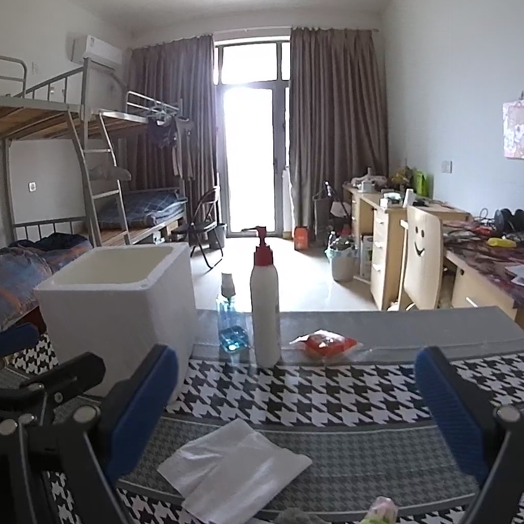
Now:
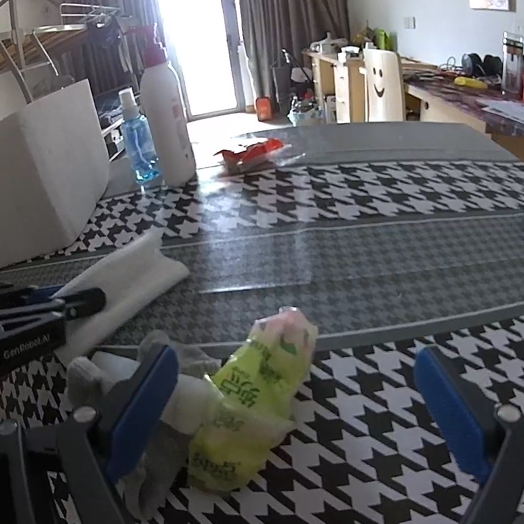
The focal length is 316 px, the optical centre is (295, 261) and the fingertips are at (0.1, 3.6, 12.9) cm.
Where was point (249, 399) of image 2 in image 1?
out of view
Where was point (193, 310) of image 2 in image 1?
[305, 488]
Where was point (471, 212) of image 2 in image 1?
[495, 410]
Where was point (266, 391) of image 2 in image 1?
out of view
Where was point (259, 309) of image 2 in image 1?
[353, 490]
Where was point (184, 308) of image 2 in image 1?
[299, 486]
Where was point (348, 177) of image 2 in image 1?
[407, 379]
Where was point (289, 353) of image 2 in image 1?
[386, 523]
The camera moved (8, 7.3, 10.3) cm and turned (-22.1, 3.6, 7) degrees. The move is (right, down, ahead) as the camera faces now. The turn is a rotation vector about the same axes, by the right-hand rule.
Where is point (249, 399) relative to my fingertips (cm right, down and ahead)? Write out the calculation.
Match in image 1: out of view, so can't triangulate
Depth: about 11.3 cm
Right of the camera: about -1.8 cm
Down from the camera: about 5.3 cm
Offset = (right, down, depth) - fingertips = (-1.8, 5.3, 11.3) - (0.1, 3.6, 12.9) = (-1.9, 1.7, -1.6) cm
Between the fingers? maybe
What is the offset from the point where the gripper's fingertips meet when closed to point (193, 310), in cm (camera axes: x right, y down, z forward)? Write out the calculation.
Match in image 1: (305, 488)
Lens distortion: too large to triangulate
Depth: about 19.8 cm
Right of the camera: about -6.7 cm
Down from the camera: about 3.2 cm
Offset = (right, down, depth) - fingertips = (-6.7, 3.2, 19.8) - (0.1, 3.6, 12.9) = (-6.8, -0.4, 6.9) cm
Between the fingers? no
